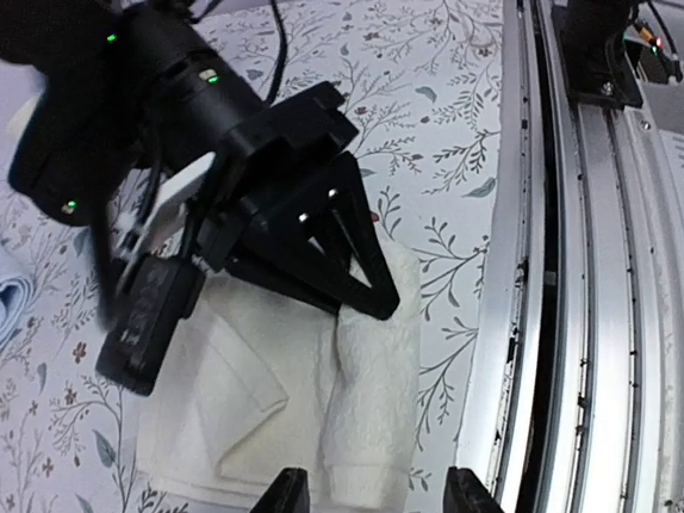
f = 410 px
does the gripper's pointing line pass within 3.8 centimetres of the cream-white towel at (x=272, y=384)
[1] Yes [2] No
2
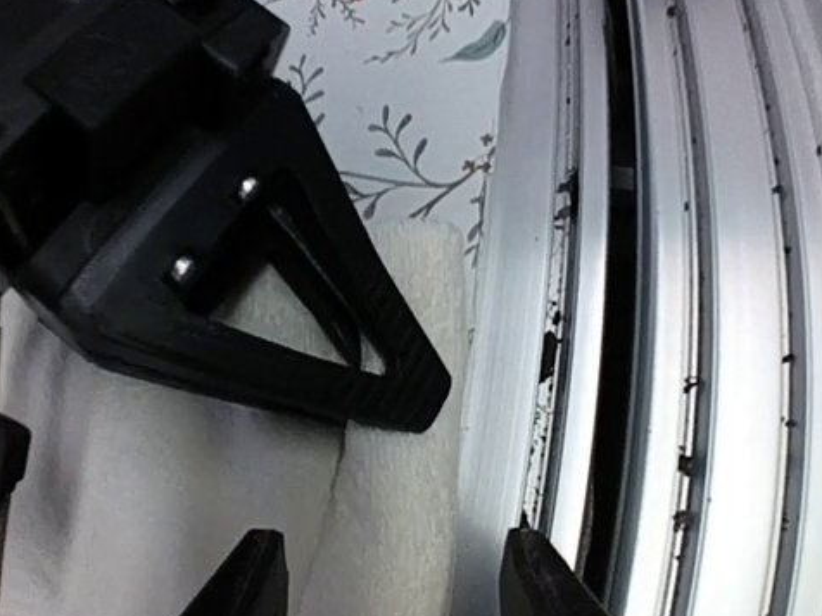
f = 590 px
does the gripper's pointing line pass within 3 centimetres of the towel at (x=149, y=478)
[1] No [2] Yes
1
